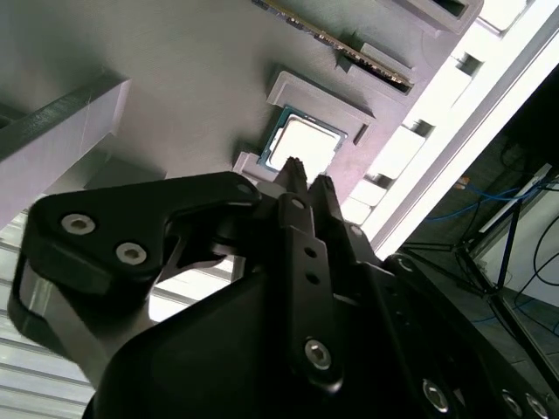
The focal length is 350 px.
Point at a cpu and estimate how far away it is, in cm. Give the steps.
Location: (307, 144)
Edges: (271, 133), (329, 162)
Apparent span = sqrt((329 - 271)^2 + (162 - 133)^2) = 65 px
True span: about 3.6 cm
Distance = focal length * true span / apparent span = 350 * 3.6 / 65 = 19.4 cm
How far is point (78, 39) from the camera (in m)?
0.169
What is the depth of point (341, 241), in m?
0.118
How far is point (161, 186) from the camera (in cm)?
9.7
